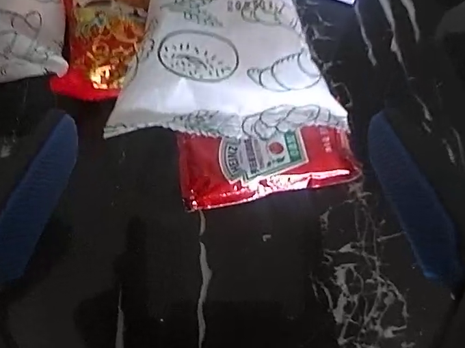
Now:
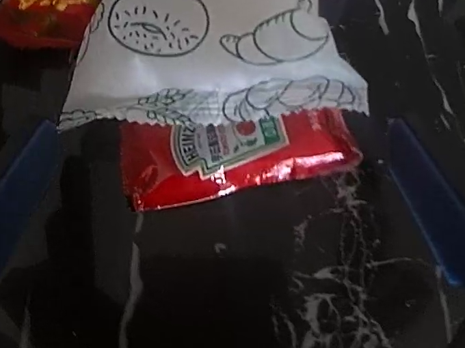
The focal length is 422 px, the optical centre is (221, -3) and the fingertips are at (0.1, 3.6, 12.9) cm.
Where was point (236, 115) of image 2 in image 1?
[252, 131]
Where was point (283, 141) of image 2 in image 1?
[303, 159]
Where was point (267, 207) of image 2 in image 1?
[294, 205]
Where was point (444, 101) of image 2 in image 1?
[425, 111]
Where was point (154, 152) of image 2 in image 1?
[206, 167]
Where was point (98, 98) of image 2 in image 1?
[145, 112]
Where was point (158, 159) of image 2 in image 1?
[209, 169]
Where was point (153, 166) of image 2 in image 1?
[205, 174]
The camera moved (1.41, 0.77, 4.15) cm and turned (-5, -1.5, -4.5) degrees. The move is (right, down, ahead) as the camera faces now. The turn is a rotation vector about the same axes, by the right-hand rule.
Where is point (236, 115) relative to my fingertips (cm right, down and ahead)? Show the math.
Match in image 1: (252, 131)
Lens distortion: too large to triangulate
Depth by eye: about 11.1 cm
Right of the camera = (x - centre x) * depth / focal length = (236 - 221) * 11.1 / 422 = 0.4 cm
Down from the camera = (y - centre y) * depth / focal length = (115 - (-3)) * 11.1 / 422 = 3.1 cm
Offset = (right, down, depth) - fingertips = (0.4, 3.1, 11.1) - (0.1, 3.6, 12.9) = (0.3, -0.5, -1.8) cm
Would the fingertips close on that exact spot? yes
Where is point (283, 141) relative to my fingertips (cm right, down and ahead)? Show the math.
Match in image 1: (303, 159)
Lens distortion: too large to triangulate
Depth by eye: about 11.5 cm
Right of the camera: about 1.8 cm
Down from the camera: about 4.2 cm
Offset = (right, down, depth) - fingertips = (1.8, 4.2, 11.5) - (0.1, 3.6, 12.9) = (1.7, 0.6, -1.4) cm
Would the fingertips close on that exact spot? yes
